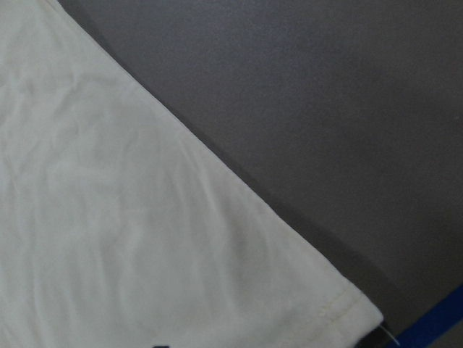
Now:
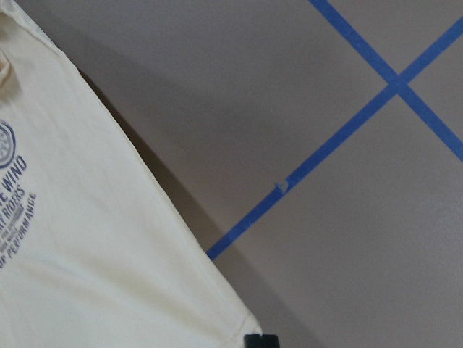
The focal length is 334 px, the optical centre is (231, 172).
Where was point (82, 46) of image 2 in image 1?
[138, 46]
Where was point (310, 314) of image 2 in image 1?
out of view
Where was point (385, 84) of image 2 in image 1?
out of view
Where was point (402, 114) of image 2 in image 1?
out of view
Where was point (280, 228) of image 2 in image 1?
out of view
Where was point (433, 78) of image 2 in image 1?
out of view
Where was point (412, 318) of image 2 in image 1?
out of view
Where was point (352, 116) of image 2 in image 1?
out of view
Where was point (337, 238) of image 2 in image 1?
out of view
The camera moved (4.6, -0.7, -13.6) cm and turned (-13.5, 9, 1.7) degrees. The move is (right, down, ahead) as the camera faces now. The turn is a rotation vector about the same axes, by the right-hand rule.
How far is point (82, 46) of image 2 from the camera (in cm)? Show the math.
Same point in image 1: (138, 46)
Lens distortion: small
Without the rotation = (138, 46) rotated by (13.5, -9, -1.7) degrees = (55, -63)
Disparity in y = -63 − 46 = -109 px
Pixels from centre = -63 − 172 = -235 px
Depth = (focal length × move down − pixels from centre × move ahead) ÷ disparity = (334 × (-0.7) − (-235) × (-13.6)) ÷ (-109) = (-233.8 − 3196) ÷ (-109) = -3429.8 ÷ (-109) = 31.5 cm
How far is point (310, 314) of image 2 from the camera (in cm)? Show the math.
Same point in image 1: out of view, so can't triangulate
Depth by eye ≈ 30.9 cm
